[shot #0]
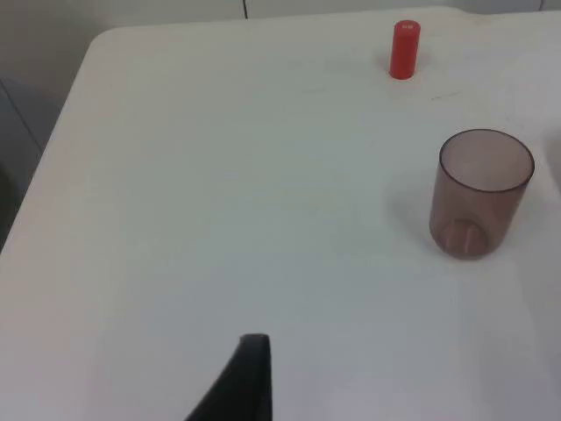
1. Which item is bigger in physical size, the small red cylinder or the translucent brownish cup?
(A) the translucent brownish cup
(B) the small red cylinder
A
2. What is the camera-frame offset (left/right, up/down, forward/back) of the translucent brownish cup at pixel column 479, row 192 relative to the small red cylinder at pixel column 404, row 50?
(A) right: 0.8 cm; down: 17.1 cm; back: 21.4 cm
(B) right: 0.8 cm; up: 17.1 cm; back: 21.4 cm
A
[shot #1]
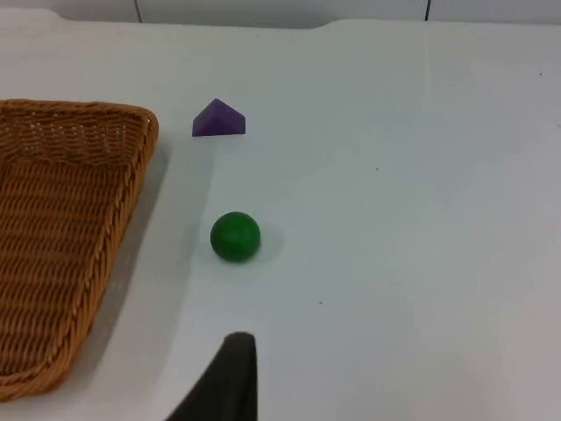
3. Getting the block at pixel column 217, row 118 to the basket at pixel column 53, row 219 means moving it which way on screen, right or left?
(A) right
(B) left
B
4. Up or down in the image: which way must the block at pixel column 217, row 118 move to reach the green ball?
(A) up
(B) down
B
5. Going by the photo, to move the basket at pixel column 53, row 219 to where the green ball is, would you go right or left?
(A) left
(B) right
B
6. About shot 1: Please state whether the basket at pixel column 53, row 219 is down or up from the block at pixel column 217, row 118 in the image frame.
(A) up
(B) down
B
